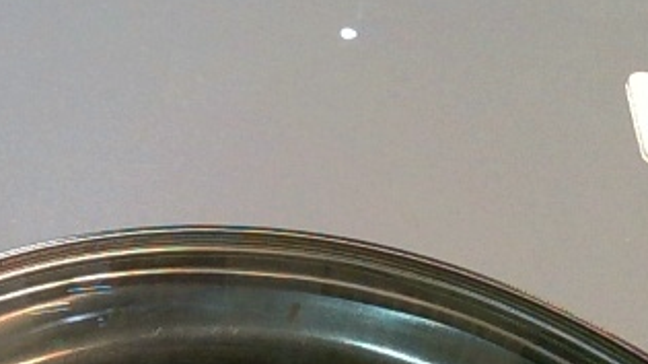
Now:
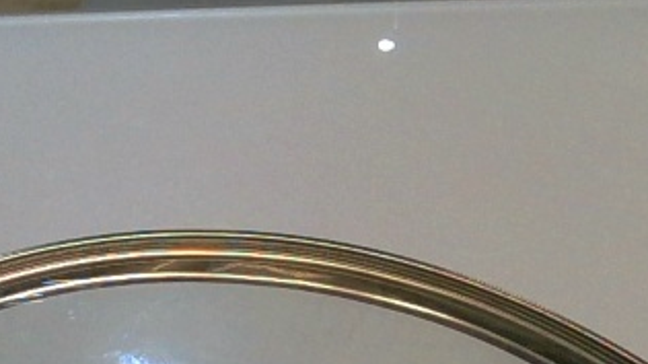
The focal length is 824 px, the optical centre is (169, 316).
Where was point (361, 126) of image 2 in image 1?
[320, 38]
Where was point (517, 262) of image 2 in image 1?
[478, 188]
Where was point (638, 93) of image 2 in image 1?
[617, 29]
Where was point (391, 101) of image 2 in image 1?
[355, 16]
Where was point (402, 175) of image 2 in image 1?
[360, 91]
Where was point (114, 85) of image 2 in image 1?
out of view
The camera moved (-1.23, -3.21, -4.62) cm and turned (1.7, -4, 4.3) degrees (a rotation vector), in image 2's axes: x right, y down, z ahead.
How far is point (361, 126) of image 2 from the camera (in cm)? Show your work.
In image 1: (320, 38)
Lens distortion: small
Corrected for the turn = (320, 38) rotated by (-1.7, 4, -4.3) degrees = (358, 48)
Disparity in y = 48 − 126 = -78 px
Pixels from centre = 48 − 316 = -268 px
Depth = (focal length × move down − pixels from centre × move ahead) ÷ disparity = (824 × (-3.21) − (-268) × (-4.62)) ÷ (-78) = (-2645.04 − 1238.16) ÷ (-78) = -3883.2 ÷ (-78) = 49.8 cm
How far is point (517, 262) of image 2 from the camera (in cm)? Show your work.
In image 1: (478, 188)
Lens distortion: small
Corrected for the turn = (478, 188) rotated by (-1.7, 4, -4.3) degrees = (534, 184)
Disparity in y = 184 − 262 = -78 px
Pixels from centre = 184 − 316 = -132 px
Depth = (focal length × move down − pixels from centre × move ahead) ÷ disparity = (824 × (-3.21) − (-132) × (-4.62)) ÷ (-78) = (-2645.04 − 609.84) ÷ (-78) = -3254.88 ÷ (-78) = 41.7 cm
